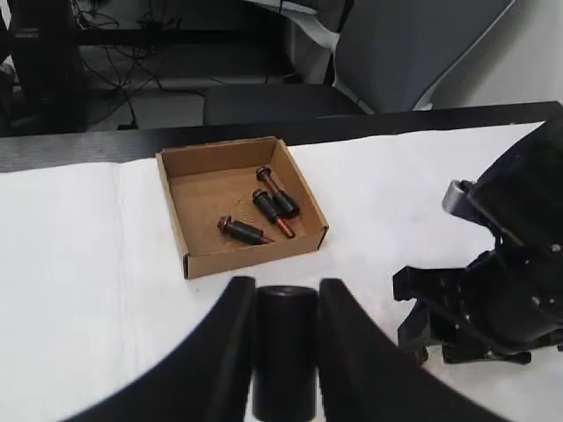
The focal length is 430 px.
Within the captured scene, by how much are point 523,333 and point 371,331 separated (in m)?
0.270

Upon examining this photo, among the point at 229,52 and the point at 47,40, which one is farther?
the point at 229,52

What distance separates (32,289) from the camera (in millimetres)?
408

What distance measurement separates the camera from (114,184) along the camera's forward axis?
0.514 metres

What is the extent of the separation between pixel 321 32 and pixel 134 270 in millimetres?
1057

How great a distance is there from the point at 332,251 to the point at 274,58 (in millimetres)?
1947

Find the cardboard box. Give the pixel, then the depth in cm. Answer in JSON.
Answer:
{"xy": [251, 253], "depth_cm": 44.1}

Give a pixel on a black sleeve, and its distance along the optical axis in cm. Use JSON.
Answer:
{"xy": [286, 326], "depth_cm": 11.3}

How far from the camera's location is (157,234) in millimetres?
472

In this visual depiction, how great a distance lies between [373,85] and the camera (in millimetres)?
1105

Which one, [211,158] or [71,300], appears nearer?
[71,300]

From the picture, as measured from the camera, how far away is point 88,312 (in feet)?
1.312

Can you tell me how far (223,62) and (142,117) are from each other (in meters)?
0.579

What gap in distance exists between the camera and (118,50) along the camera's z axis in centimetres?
213.5

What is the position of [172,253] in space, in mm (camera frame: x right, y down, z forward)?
(-115, 65, 458)

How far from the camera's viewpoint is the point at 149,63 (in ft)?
6.864

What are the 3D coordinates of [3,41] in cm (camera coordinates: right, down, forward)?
(-88.8, -48.1, 139.8)

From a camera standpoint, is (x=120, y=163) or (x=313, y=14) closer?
(x=120, y=163)

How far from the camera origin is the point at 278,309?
114 millimetres
